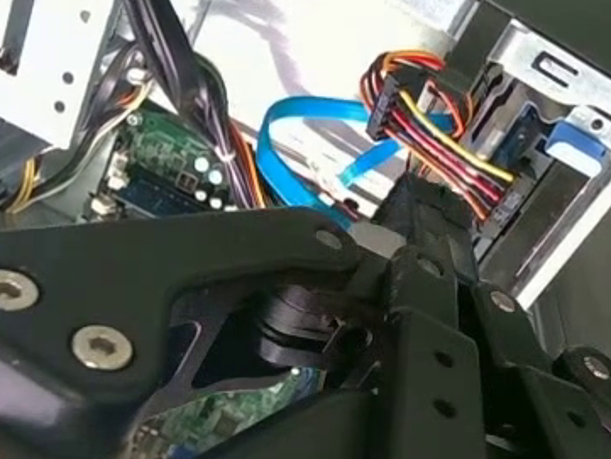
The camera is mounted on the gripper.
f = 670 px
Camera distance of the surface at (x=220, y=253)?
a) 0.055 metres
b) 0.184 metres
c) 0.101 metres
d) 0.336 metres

c)

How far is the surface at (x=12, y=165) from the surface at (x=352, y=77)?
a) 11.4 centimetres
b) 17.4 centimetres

b)

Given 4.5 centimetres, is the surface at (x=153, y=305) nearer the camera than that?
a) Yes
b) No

b)

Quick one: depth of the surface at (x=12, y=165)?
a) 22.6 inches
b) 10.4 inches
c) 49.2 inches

b)

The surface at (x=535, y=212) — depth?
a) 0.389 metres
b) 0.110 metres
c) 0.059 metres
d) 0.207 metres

d)

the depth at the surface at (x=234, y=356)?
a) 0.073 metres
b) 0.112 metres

b)

